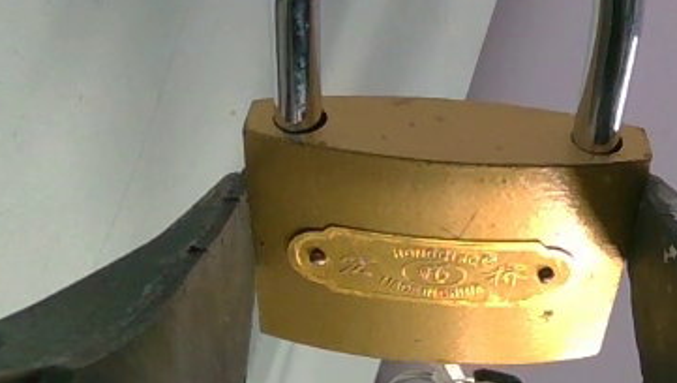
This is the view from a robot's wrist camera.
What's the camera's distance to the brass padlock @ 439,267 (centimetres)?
Around 13.8 cm.
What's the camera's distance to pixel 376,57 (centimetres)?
Around 67.5 cm.
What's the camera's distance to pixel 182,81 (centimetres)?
Around 49.8 cm.
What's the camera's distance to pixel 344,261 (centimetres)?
Around 14.1 cm.
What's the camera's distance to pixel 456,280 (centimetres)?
Around 14.0 cm.
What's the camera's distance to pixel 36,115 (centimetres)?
Around 42.3 cm.
